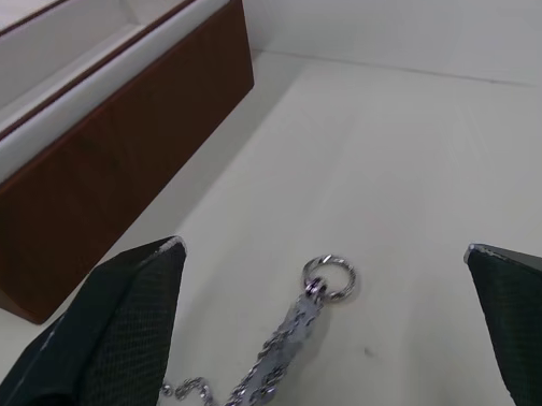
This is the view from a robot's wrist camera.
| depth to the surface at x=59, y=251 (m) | 0.153 |
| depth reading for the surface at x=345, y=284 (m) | 0.148 |
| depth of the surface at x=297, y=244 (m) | 0.165 |
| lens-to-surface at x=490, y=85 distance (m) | 0.230 |
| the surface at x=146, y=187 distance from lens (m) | 0.188 |
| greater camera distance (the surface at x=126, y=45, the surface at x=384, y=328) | surface at x=126, y=45 |
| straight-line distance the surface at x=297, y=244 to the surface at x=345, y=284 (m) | 0.027 |
